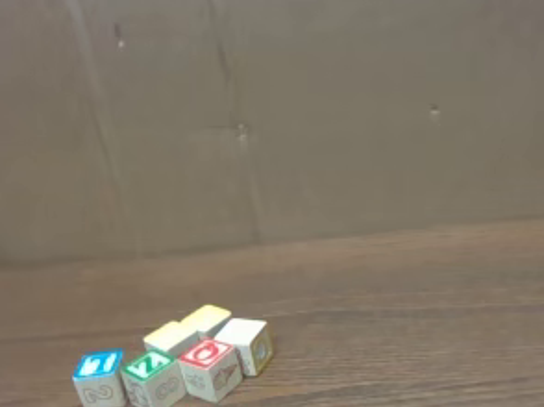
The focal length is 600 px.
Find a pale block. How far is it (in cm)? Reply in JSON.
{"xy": [247, 332], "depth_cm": 43.7}
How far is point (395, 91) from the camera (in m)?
0.564
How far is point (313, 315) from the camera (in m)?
0.503
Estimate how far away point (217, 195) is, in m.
0.639
